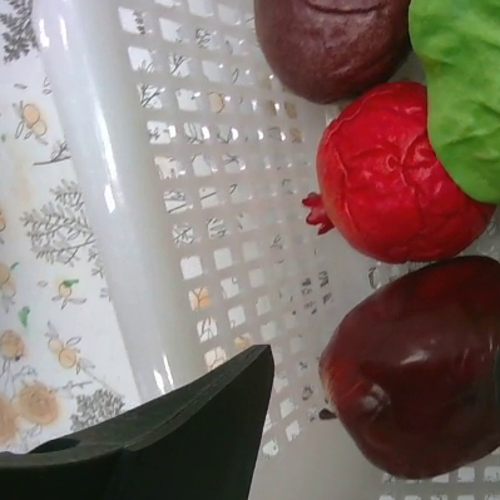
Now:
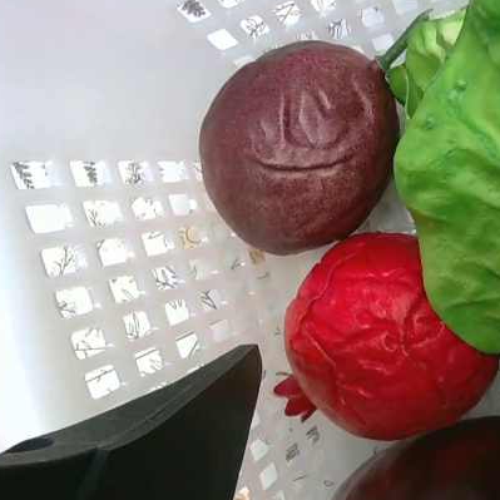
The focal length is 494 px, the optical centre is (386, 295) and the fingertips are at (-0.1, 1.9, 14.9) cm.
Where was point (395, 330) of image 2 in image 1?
[398, 154]
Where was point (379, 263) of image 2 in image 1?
[398, 99]
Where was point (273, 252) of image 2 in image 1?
[309, 96]
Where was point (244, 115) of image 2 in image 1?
out of view
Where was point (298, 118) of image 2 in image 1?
out of view
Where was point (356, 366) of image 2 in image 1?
[361, 177]
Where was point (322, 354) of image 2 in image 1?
[339, 162]
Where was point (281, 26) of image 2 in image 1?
out of view
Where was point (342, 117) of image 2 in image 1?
out of view
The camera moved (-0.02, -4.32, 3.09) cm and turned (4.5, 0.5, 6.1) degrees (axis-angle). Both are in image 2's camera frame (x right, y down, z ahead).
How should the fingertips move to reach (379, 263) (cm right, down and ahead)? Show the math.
In image 1: (398, 99)
Lens distortion: small
Without the rotation = (398, 99) rotated by (-4.5, -0.5, -6.1) degrees = (375, 143)
Shift in y = 143 − 263 = -120 px
Pixels from centre = 143 − 295 = -152 px
Depth = (focal length × move down − pixels from centre × move ahead) / shift = (494 × (-4.32) − (-152) × 3.09) / (-120) = (-2134.08 − (-469.68)) / (-120) = -1664.4 / (-120) = 13.9 cm
Right of the camera = (x − centre x) × depth / focal length = (379 − 386) × 13.9 / 494 = -0.2 cm
Down from the camera = (y − centre y) × depth / focal length = (263 − 295) × 13.9 / 494 = -0.9 cm
From the fingertips = (right, down, depth) − fingertips = (-0.2, -0.9, 13.9) − (-0.1, 1.9, 14.9) = (-0.1, -2.8, -1.0) cm
Would closing now pinch that exact spot? no
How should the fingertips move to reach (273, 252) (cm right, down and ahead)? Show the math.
In image 1: (309, 96)
Lens distortion: small
Without the rotation = (309, 96) rotated by (-4.5, -0.5, -6.1) degrees = (289, 149)
Shift in y = 149 − 252 = -103 px
Pixels from centre = 149 − 295 = -146 px
Depth = (focal length × move down − pixels from centre × move ahead) / shift = (494 × (-4.32) − (-146) × 3.09) / (-103) = (-2134.08 − (-451.14)) / (-103) = -1682.94 / (-103) = 16.3 cm
Right of the camera = (x − centre x) × depth / focal length = (273 − 386) × 16.3 / 494 = -3.7 cm
Down from the camera = (y − centre y) × depth / focal length = (252 − 295) × 16.3 / 494 = -1.4 cm
From the fingertips = (right, down, depth) − fingertips = (-3.7, -1.4, 16.3) − (-0.1, 1.9, 14.9) = (-3.6, -3.3, 1.4) cm
Would closing now pinch that exact spot? no
